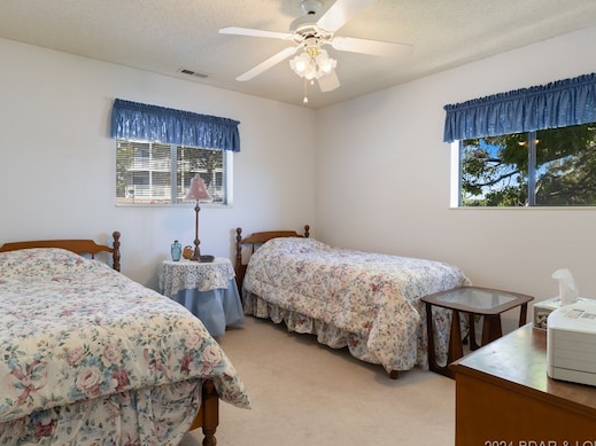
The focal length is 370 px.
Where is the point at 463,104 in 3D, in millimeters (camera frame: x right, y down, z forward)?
(1524, -1096, 3479)

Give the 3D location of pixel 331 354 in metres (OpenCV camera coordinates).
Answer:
(0.27, 1.10, 3.14)

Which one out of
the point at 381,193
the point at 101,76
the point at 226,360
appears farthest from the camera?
the point at 381,193

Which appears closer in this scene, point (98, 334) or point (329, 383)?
point (98, 334)

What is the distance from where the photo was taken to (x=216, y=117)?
403 cm

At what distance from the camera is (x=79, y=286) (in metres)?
2.35

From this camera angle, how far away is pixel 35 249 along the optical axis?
2813 mm

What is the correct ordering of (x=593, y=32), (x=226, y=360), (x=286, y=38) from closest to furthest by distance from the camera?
(x=226, y=360) → (x=286, y=38) → (x=593, y=32)

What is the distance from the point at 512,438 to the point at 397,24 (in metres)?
2.62

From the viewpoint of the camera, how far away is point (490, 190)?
352 cm

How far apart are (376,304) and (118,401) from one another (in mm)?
1841

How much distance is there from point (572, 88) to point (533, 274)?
1453 millimetres

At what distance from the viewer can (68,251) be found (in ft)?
9.51

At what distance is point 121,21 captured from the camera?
258 cm

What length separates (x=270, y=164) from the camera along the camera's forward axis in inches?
180

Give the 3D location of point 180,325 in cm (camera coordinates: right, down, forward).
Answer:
(-54, 47, 170)

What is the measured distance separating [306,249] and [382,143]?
1.47m

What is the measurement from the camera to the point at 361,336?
2.93 m

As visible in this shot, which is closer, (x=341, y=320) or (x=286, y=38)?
(x=286, y=38)

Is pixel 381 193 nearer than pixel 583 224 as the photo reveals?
No

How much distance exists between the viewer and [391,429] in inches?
82.0

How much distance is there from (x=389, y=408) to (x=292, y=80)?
122 inches

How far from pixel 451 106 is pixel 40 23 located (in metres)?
3.49
